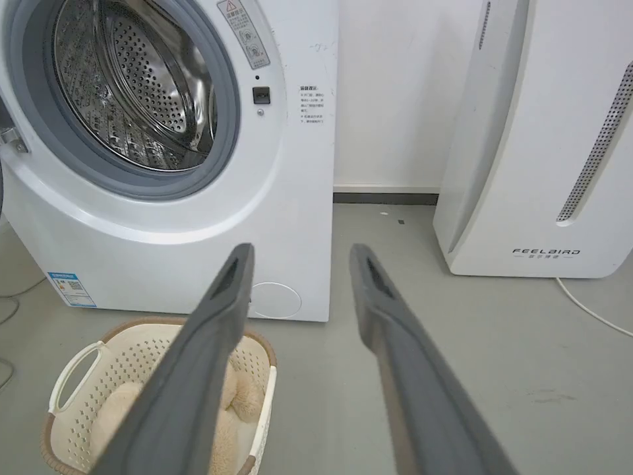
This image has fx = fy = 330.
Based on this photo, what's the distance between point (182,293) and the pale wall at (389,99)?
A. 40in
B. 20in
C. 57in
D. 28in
D

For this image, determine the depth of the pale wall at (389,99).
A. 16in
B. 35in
B

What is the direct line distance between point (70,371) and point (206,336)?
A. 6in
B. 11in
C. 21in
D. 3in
C

